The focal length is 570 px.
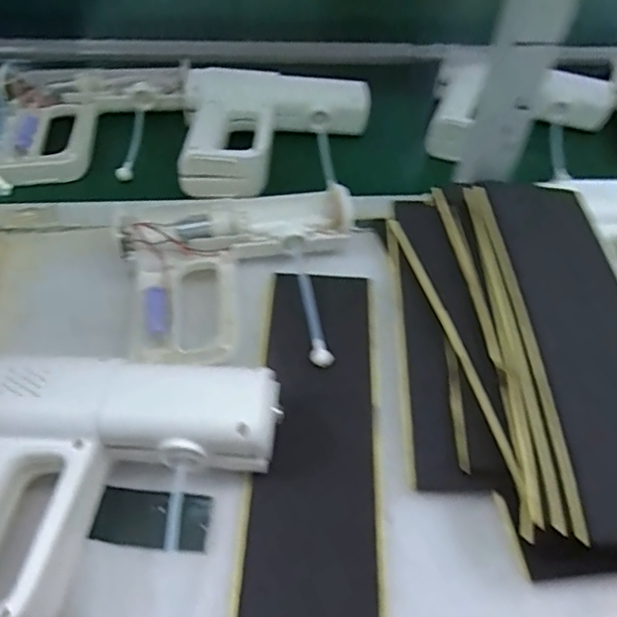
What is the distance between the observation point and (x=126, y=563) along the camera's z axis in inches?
14.94

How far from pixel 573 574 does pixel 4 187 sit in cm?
64.3

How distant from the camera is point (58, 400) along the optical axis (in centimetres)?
37.8

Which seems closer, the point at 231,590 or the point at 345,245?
the point at 231,590

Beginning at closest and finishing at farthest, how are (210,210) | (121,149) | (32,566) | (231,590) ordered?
1. (32,566)
2. (231,590)
3. (210,210)
4. (121,149)

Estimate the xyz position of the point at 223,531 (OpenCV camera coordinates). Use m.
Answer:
(-0.058, 0.153, 0.394)

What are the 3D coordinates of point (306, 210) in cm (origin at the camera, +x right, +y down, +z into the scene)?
(-0.2, -9.8, 57.3)

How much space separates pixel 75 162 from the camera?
0.607m

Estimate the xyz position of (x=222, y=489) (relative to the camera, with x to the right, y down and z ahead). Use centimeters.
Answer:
(-6.1, 12.9, 40.9)

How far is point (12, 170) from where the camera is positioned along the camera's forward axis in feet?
2.061

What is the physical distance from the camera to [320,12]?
3.579 ft

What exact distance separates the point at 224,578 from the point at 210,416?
0.108 m

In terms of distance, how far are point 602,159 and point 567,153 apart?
5.2 centimetres

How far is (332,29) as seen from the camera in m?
1.169

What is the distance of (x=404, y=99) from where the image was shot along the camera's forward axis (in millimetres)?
911

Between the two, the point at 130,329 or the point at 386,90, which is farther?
the point at 386,90

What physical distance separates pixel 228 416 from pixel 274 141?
40.7cm

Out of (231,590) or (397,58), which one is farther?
(397,58)

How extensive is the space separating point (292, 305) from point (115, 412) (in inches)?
8.13

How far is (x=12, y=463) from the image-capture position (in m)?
0.364

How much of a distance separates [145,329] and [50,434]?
123 millimetres

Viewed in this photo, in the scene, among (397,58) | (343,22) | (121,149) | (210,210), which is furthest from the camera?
(343,22)

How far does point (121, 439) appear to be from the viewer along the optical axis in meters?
0.381
